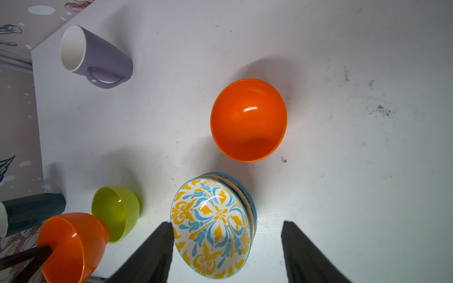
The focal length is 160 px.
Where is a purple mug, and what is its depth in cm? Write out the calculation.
Location: (92, 58)
Edges: (85, 76), (105, 40)
Size in the image = √((105 - 85)² + (76 - 40)²) = 41 px
Real size ≈ 8.0 cm
Depth = focal length × real size / size in the image = 160 × 8.0 / 41 = 31.2 cm
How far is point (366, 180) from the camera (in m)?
0.22
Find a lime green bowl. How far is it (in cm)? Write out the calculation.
Location: (115, 204)
Edges: (103, 187), (130, 231)
Size in the image = √((130 - 103)² + (231 - 187)²) = 52 px
Real size ≈ 11.1 cm
Depth = focal length × real size / size in the image = 160 × 11.1 / 52 = 34.2 cm
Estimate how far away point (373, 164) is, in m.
0.22
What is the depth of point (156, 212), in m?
0.36
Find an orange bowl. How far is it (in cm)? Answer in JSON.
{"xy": [249, 109], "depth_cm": 26.8}
